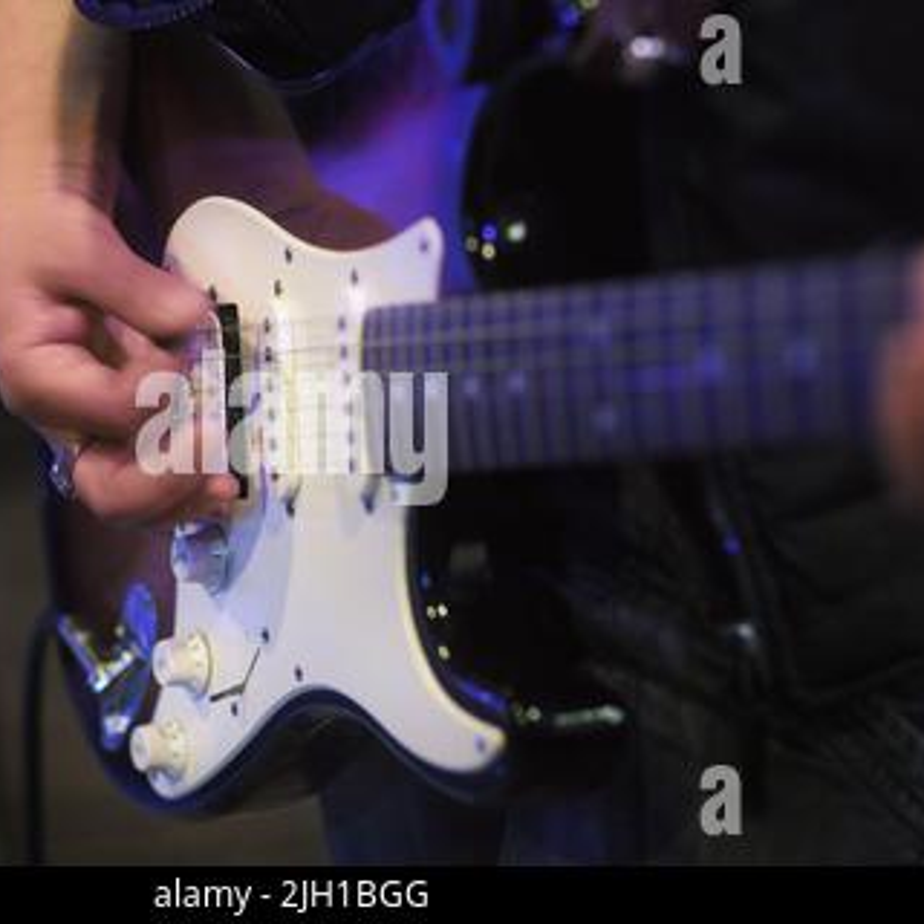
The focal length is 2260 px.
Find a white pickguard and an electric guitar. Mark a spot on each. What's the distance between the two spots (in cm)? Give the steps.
White pickguard: pixel (330, 535), depth ≈ 89.3 cm
Electric guitar: pixel (347, 538), depth ≈ 88.4 cm
Difference in the image plane ≈ 0.7 cm
Depth difference = 89.3 - 88.4 = 0.9 cm
Distance = √(difference in the image plane² + depth difference²) = √(0.7² + 0.9²) = 1.1 cm
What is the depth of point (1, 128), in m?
1.010
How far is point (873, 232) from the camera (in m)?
0.909
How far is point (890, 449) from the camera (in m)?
0.679
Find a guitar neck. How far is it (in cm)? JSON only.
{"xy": [654, 365], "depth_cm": 72.2}
